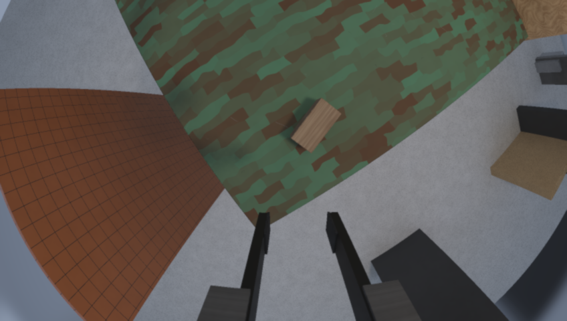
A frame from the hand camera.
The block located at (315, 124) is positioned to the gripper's right.
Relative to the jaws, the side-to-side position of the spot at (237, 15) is 3 inches left.
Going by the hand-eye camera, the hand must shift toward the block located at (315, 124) up.
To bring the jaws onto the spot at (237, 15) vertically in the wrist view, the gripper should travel 9 inches up.
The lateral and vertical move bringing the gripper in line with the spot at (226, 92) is 4 inches left and 4 inches up.
